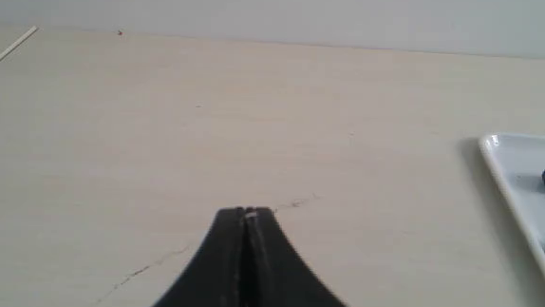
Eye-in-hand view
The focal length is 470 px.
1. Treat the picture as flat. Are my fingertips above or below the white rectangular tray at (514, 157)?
In the picture, the fingertips are below the white rectangular tray at (514, 157).
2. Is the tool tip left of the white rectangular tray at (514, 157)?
yes
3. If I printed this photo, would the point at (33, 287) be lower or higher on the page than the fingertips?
The point at (33, 287) is lower in the photo.
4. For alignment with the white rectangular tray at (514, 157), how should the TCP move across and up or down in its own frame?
Move 26.5 cm right and 12.5 cm down.
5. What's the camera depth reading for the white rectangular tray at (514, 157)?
Close to 45.8 cm.
